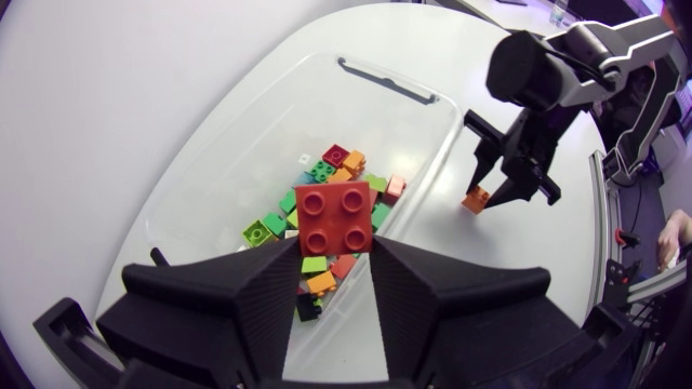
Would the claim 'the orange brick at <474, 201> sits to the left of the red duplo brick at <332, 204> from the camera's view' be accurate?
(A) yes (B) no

(B)

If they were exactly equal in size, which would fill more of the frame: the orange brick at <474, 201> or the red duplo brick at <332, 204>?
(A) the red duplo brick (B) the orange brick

(A)

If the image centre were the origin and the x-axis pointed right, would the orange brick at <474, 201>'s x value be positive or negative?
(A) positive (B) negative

(A)

